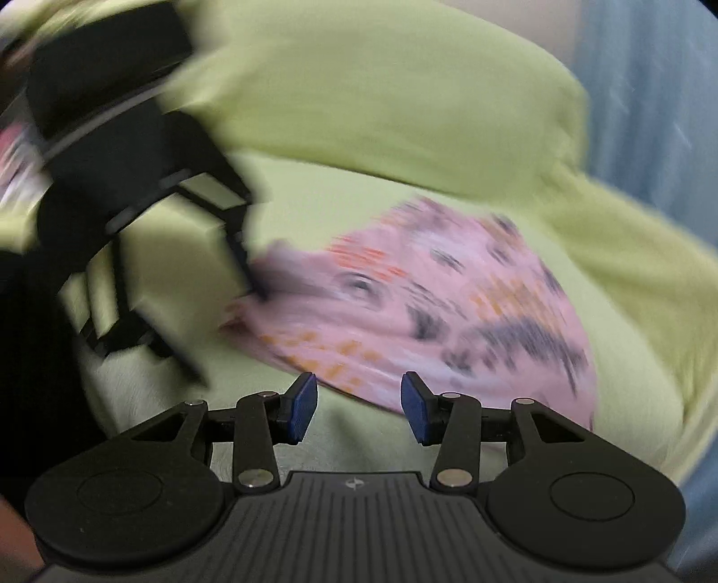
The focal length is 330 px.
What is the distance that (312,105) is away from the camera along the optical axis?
1.793 feet

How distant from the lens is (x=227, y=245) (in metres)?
0.226

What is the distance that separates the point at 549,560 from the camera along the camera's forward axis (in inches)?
1.33

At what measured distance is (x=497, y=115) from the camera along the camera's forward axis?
569 millimetres

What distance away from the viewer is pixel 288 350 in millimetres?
222

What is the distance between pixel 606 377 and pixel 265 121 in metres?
0.681

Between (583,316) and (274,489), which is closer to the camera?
(274,489)

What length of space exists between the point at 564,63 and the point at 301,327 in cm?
92.6

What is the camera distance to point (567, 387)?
0.751 feet

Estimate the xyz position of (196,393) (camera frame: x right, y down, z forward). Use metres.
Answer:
(-0.105, 0.054, 0.194)

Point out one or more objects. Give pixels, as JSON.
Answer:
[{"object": "garment", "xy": [426, 314]}]

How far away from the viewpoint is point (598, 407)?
0.239 meters

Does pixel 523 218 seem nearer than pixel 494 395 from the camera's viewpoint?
No

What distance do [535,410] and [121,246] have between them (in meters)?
0.208

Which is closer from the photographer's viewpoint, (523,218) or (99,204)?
(99,204)

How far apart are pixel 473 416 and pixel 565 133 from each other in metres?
0.804

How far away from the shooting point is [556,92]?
53.8 cm

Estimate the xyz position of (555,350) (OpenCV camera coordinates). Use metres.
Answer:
(0.166, 0.035, 0.250)
